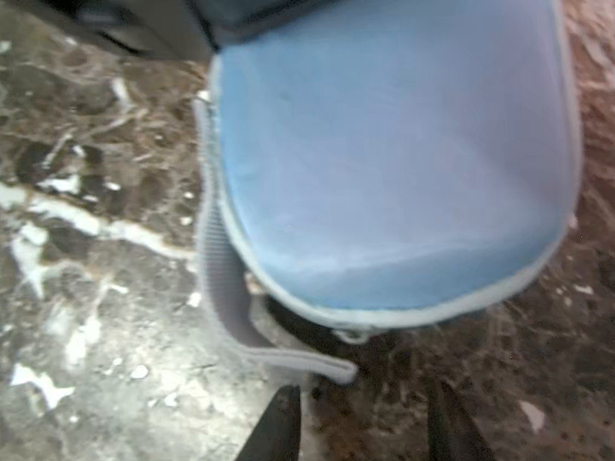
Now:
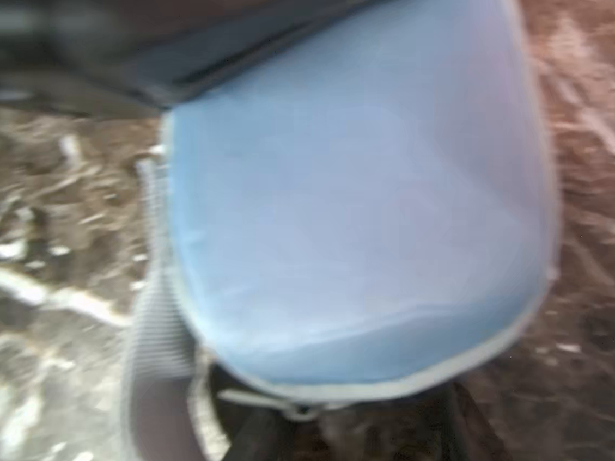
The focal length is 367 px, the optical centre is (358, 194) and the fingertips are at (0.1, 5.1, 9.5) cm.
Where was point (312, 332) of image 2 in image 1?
[353, 257]
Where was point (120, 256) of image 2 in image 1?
[170, 192]
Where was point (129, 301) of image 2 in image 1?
[179, 235]
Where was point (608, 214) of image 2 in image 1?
out of view
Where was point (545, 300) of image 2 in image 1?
[564, 245]
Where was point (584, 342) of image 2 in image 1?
[598, 285]
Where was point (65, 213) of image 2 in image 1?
[117, 152]
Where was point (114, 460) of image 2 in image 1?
[168, 375]
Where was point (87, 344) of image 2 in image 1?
[141, 272]
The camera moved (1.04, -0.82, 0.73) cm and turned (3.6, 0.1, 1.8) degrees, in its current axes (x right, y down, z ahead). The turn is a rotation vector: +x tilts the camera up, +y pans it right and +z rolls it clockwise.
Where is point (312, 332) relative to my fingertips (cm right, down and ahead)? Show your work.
In image 1: (353, 257)
Lens distortion: small, but non-square pixels can throw off triangulation
Depth ≈ 6.6 cm
Right of the camera ≈ -0.8 cm
Down from the camera ≈ 2.3 cm
From the fingertips = (right, down, depth) - fingertips = (-0.8, 2.3, 6.6) - (0.1, 5.1, 9.5) = (-0.9, -2.8, -2.9) cm
Between the fingers? no
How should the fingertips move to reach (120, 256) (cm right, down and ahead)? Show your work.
In image 1: (170, 192)
Lens distortion: small
With the camera's turn undone = (170, 192) rotated by (-3.6, -0.1, -1.8) degrees = (169, 221)
Parallax in x = 169 - 120 = 49 px
Pixels from centre = 169 - 358 = -189 px
Depth = (focal length · move right - pixels from centre · move ahead) / parallax = (367 · 1.04 - (-189) · 0.73) / 49 = (381.68 - (-137.97)) / 49 = 519.65 / 49 = 10.6 cm
Right of the camera = (x - centre x) · depth / focal length = (120 - 358) · 10.6 / 367 = -6.9 cm
Down from the camera = (y - centre y) · depth / focal length = (256 - 194) · 10.6 / 367 = 1.8 cm
From the fingertips = (right, down, depth) - fingertips = (-6.9, 1.8, 10.6) - (0.1, 5.1, 9.5) = (-7.0, -3.3, 1.1) cm
Between the fingers? no
